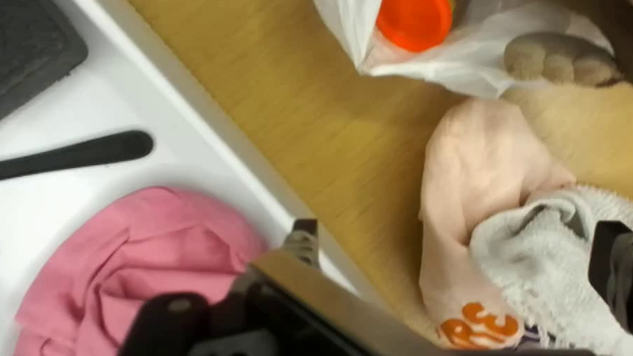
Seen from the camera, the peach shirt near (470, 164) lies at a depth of 33.4 centimetres.
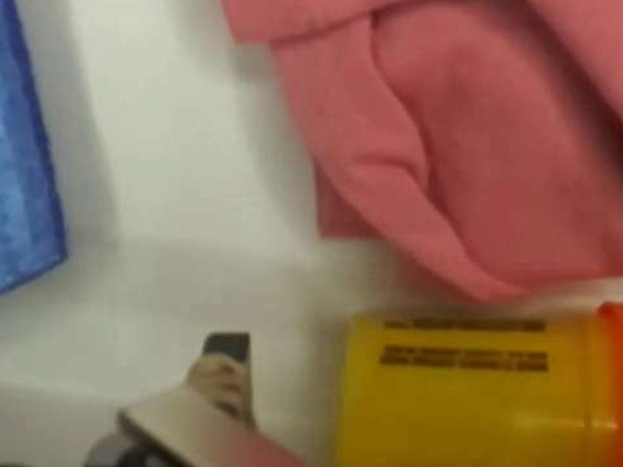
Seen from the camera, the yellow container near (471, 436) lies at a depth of 16.5 centimetres.
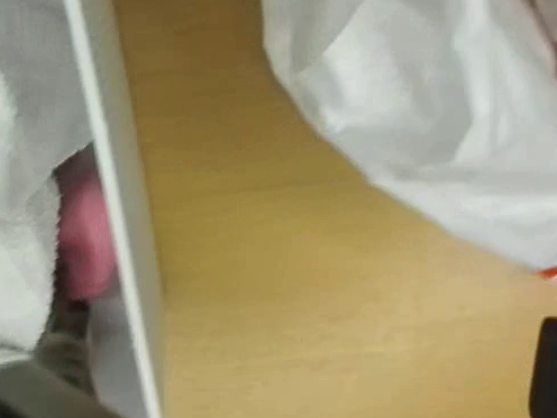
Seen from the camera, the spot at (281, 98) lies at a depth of 47.8 centimetres.
